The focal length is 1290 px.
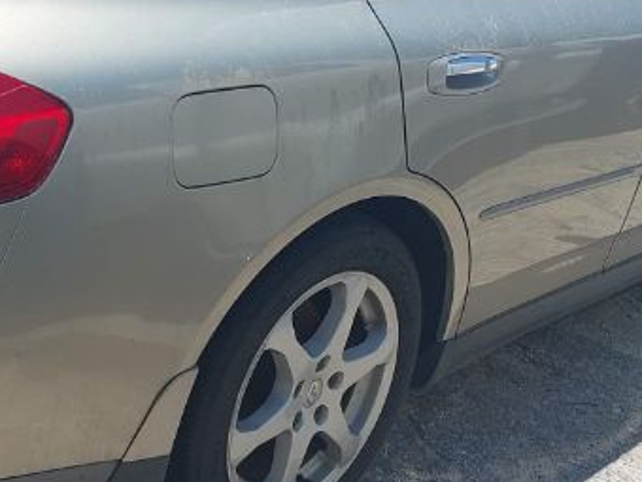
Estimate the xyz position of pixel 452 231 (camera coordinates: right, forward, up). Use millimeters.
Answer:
(286, 2898, 23)

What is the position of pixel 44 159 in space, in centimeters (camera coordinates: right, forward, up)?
(-43, 198, 13)

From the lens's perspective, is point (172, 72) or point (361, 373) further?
point (361, 373)

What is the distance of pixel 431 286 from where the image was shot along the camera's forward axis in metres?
3.03

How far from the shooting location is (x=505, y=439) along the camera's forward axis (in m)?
3.46

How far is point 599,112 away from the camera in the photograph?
127 inches

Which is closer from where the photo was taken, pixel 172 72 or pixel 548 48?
pixel 172 72

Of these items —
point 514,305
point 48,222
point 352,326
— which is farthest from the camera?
point 514,305

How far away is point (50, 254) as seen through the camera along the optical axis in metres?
2.01

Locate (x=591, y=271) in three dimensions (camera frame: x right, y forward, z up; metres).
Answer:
(0.73, 3.60, -0.08)

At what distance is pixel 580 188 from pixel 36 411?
1656 mm

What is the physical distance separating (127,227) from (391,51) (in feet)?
2.49

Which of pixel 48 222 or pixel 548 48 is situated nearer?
pixel 48 222

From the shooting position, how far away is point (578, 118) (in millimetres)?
3150

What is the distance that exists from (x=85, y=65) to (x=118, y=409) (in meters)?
0.62

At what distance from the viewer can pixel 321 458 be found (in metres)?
2.89

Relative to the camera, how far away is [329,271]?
2.58 metres

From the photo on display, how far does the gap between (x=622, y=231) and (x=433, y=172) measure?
1.06 meters

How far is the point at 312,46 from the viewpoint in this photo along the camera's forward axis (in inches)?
95.2

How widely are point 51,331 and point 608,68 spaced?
67.5 inches

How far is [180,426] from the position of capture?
2.45m

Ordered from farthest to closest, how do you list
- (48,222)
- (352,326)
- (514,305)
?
(514,305) > (352,326) > (48,222)

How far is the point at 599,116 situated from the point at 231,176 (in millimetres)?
1297
